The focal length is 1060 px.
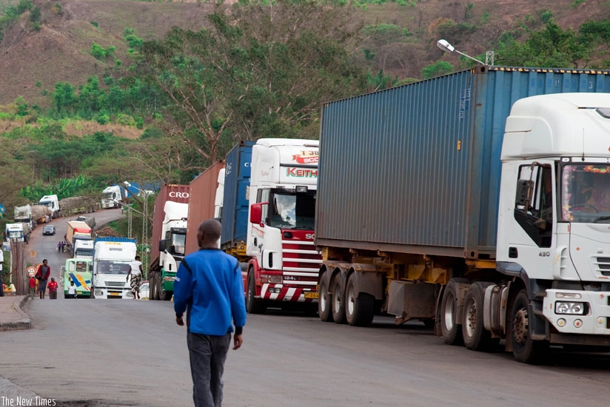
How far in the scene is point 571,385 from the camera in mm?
11547

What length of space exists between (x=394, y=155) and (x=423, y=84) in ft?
5.23

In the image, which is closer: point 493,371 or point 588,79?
point 493,371

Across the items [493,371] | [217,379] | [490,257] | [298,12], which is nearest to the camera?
[217,379]

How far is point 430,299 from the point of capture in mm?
18156

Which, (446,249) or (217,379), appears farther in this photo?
(446,249)

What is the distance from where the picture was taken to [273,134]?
59.2 m

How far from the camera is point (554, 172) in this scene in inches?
505

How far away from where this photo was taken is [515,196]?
13.6m

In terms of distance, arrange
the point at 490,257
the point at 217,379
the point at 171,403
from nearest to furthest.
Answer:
the point at 217,379 → the point at 171,403 → the point at 490,257

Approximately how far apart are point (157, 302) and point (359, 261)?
14341mm

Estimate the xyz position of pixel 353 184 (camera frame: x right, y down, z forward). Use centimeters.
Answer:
(94, -37, 2064)

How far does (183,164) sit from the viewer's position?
66.3m

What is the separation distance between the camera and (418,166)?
17328mm

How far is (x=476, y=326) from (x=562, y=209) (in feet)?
9.30

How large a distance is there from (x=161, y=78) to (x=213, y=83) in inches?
118

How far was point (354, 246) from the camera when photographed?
67.1ft

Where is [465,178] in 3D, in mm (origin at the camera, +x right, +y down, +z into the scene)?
(2302, -356, 15250)

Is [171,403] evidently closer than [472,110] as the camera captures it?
Yes

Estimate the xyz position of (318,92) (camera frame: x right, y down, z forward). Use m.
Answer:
(0.81, -6.54, 62.78)

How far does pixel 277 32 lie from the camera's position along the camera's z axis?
64500 millimetres

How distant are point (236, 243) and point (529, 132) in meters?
13.7

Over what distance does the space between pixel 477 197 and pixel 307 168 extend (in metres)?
9.30
